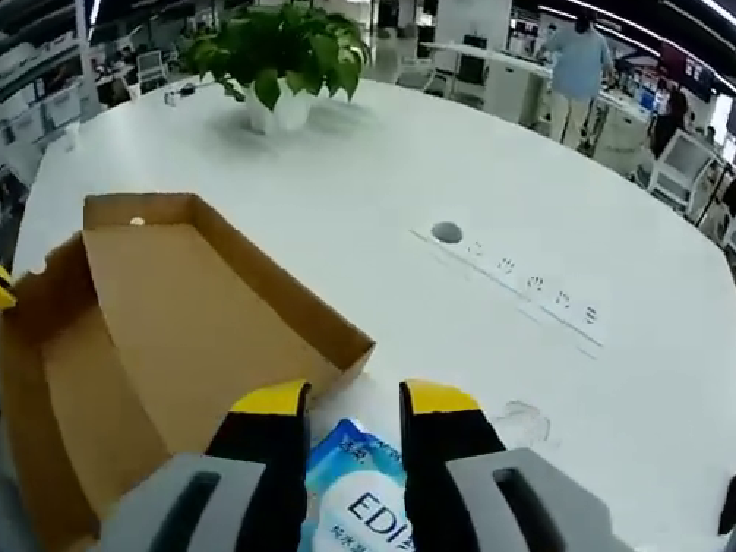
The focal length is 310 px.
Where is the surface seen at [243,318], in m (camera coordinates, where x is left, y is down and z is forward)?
(0.108, 0.039, 0.253)

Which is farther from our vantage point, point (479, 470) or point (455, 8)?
point (455, 8)

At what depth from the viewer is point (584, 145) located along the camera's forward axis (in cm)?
206.1

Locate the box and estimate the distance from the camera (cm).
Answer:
[164, 327], 19.5 cm

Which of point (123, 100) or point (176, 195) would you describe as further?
point (123, 100)

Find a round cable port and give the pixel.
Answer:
(449, 233)

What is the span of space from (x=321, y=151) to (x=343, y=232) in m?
0.231

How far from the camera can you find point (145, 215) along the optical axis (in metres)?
0.295

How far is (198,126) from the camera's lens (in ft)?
2.069

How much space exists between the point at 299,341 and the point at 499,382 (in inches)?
7.12

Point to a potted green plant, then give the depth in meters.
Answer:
(280, 56), 0.420 meters

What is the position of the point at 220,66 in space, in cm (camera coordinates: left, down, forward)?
(27.3, -38.2, 42.4)

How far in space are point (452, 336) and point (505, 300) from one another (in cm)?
7.9

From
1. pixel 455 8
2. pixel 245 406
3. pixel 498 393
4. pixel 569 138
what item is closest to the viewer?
pixel 245 406

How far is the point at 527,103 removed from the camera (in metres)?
2.299

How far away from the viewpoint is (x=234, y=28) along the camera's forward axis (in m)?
0.355

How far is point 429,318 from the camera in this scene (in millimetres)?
293

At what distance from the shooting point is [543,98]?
2.378 metres

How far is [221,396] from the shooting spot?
6.74 inches

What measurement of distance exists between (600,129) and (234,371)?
2.942 meters
